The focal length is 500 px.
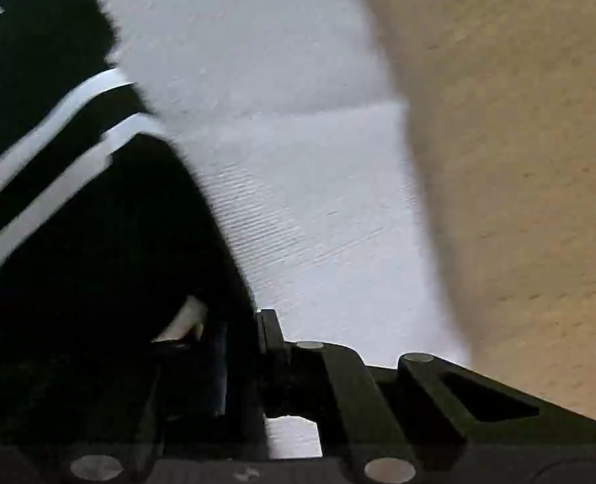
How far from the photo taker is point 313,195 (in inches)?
11.97

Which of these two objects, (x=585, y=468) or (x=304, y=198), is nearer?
(x=585, y=468)

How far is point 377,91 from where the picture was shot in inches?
13.86

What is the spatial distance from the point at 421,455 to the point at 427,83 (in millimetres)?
351

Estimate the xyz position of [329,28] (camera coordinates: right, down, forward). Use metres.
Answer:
(0.024, -0.147, 0.322)

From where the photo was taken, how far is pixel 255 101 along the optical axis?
277 mm

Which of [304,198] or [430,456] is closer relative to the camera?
[430,456]

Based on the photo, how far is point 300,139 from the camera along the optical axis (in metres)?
0.298

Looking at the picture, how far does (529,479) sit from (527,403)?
0.021 meters

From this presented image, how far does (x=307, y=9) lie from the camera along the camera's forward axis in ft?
1.015

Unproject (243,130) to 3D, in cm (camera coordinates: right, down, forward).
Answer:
(-3.0, -6.2, 27.0)

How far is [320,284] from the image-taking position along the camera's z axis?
30.5 centimetres

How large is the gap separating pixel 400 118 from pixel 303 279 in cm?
15.9

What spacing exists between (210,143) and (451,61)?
213 millimetres

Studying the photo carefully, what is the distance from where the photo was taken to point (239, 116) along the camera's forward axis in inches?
10.56

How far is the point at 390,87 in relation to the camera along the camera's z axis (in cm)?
36.4

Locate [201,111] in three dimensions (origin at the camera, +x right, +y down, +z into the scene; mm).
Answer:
(-51, -69, 251)

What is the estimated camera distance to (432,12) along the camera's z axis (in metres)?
0.351

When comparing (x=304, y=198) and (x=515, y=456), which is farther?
(x=304, y=198)

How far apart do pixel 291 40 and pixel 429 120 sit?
0.135 metres

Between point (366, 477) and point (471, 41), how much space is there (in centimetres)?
36.4
